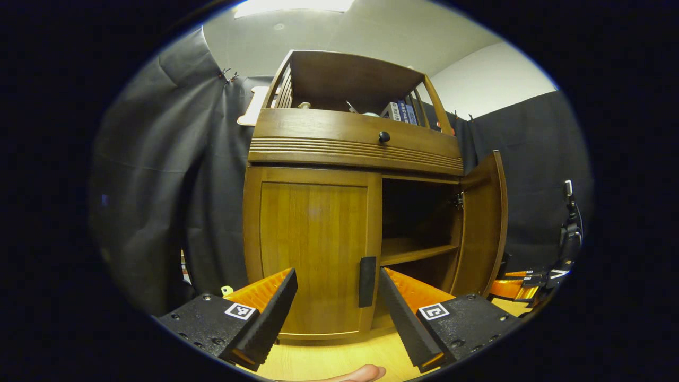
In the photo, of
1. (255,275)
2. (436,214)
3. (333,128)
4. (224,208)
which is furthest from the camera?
(224,208)

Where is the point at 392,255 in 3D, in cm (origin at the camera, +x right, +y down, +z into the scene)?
(13.0, 17.0, 37.2)

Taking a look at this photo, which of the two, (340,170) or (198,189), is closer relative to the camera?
(340,170)

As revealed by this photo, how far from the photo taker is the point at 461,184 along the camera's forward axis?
390 mm

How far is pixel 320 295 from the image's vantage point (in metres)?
0.28

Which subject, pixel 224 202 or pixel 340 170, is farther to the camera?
pixel 224 202

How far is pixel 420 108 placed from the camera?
1.852ft

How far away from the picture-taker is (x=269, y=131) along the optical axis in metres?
0.30

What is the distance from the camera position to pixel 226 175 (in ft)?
2.08

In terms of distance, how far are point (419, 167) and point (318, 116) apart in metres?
0.26

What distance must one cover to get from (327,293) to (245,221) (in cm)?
21.9

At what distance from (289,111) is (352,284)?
430mm

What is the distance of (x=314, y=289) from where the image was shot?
0.28 meters

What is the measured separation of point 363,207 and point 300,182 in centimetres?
12.9

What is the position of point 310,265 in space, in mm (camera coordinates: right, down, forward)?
(-52, 149, 282)

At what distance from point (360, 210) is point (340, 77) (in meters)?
0.67

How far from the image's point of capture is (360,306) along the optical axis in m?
0.26

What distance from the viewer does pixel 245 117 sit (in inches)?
26.09

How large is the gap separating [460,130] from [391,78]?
65.7 centimetres

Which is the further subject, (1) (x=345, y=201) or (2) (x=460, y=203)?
(2) (x=460, y=203)

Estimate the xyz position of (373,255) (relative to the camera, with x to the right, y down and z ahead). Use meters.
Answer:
(0.068, 0.137, 0.305)

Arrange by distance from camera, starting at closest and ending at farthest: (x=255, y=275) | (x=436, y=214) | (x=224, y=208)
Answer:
(x=255, y=275)
(x=436, y=214)
(x=224, y=208)

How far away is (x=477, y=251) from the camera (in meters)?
0.31
